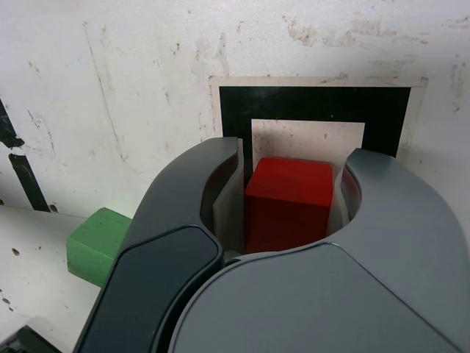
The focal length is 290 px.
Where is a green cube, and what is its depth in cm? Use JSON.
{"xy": [99, 245], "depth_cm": 20.2}
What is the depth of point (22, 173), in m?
0.24
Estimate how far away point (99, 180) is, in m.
0.22
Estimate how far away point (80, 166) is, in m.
0.22
